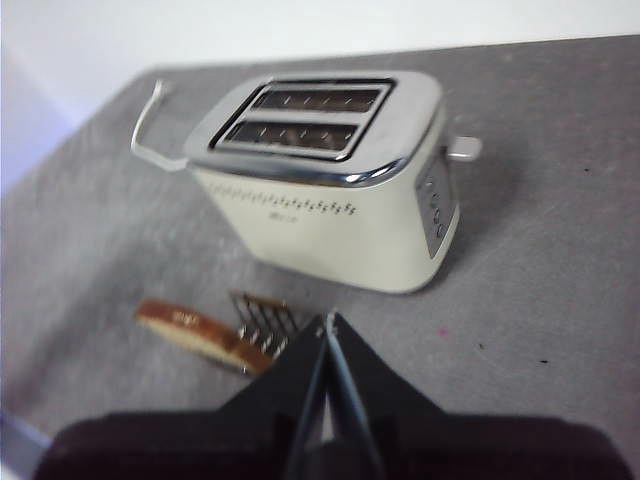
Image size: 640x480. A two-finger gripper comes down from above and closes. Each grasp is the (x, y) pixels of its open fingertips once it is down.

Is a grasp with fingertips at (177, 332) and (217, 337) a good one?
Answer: No

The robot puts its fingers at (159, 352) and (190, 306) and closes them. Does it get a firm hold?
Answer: Yes

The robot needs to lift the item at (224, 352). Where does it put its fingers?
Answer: [[184, 357], [208, 314]]

